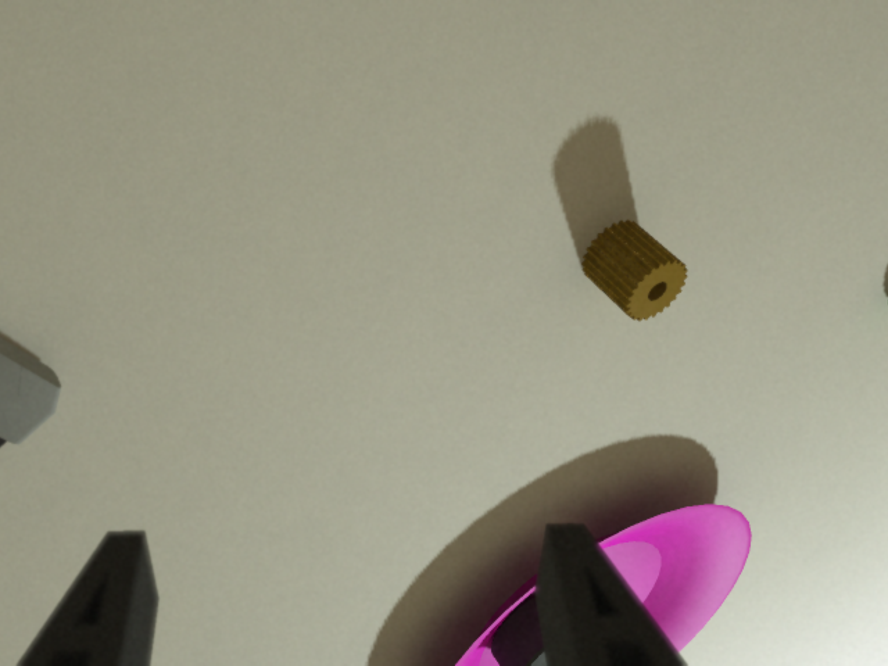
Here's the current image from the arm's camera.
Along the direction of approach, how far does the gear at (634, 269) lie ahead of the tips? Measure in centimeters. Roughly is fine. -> That'd be 17 centimeters.
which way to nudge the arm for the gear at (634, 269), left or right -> Pretty sure it's right.
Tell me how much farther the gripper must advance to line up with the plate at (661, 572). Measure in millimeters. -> I'd say 234 millimeters.
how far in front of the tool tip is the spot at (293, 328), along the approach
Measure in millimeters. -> Approximately 140 millimeters.
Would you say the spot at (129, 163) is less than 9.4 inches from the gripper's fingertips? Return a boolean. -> True
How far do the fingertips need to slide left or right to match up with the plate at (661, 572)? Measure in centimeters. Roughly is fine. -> 16 centimeters right.
